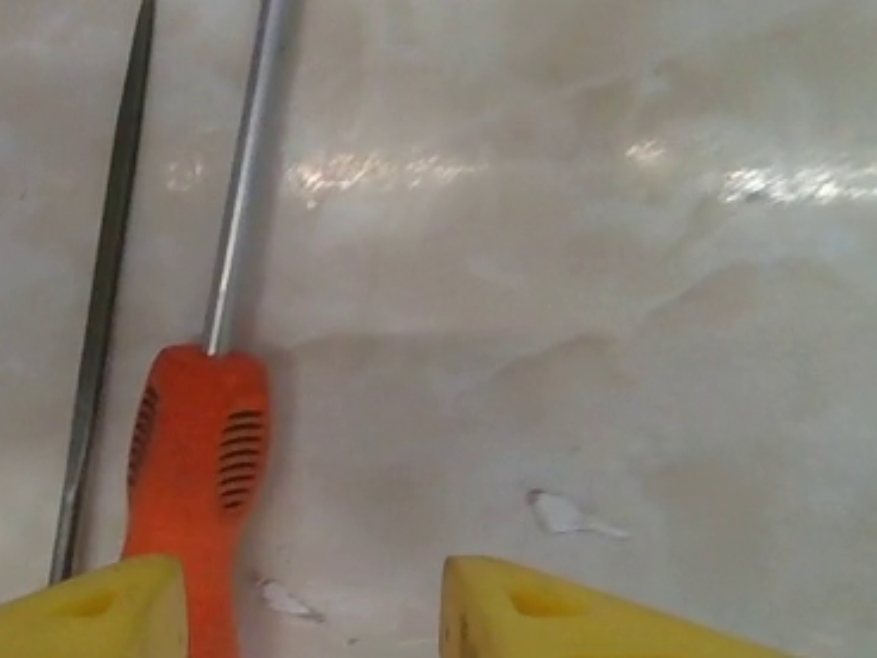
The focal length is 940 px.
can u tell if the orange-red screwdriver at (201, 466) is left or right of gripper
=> left
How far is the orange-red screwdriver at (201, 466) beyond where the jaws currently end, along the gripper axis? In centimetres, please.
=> 4.8 centimeters
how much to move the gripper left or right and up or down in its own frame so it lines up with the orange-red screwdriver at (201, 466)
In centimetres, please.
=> left: 1.7 centimeters / down: 2.2 centimeters
